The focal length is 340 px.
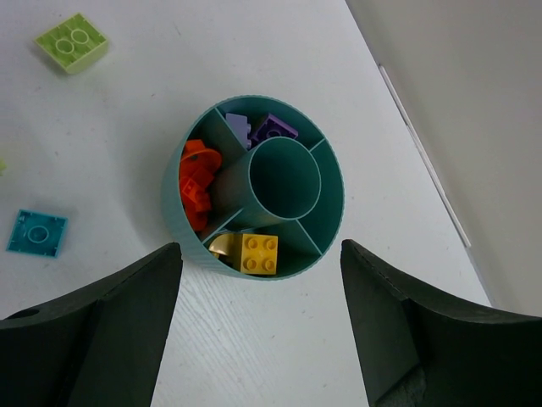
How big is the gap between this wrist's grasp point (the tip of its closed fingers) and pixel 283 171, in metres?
0.146

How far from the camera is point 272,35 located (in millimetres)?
411

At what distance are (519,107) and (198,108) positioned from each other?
0.403 metres

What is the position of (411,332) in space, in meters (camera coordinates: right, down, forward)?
(0.031, 0.028, 0.074)

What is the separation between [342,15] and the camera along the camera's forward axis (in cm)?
48.0

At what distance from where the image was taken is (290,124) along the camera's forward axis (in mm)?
302

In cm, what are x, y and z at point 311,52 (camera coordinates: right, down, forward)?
(5.0, -20.2, 43.8)

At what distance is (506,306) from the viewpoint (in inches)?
22.35

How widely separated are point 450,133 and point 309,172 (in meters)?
0.358

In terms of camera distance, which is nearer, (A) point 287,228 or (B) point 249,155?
(B) point 249,155

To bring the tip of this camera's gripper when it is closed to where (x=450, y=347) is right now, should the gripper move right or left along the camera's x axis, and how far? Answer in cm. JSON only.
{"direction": "right", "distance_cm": 3.6}

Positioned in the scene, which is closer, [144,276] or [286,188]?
[144,276]

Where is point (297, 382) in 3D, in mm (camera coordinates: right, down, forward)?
(26, 188, 353)

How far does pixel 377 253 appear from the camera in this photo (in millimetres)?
437

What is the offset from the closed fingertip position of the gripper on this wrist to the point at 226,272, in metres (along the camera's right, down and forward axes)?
(-0.030, 0.031, 0.105)

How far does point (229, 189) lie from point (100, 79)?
0.556ft

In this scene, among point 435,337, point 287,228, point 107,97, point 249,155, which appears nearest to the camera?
point 435,337

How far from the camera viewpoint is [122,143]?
0.307m

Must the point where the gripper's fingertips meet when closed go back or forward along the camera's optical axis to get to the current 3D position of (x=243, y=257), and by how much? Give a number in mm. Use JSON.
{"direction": "forward", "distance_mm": 113}

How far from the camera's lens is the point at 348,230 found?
0.419 meters

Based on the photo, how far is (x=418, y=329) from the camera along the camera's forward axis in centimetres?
7.0

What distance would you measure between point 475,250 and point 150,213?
1.709 feet

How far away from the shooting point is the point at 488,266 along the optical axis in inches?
22.04

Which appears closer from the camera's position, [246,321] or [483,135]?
[246,321]

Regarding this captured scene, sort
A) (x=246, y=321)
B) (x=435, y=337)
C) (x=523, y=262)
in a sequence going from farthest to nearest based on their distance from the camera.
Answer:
(x=523, y=262)
(x=246, y=321)
(x=435, y=337)

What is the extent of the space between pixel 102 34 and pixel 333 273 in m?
0.338

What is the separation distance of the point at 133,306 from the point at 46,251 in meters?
0.201
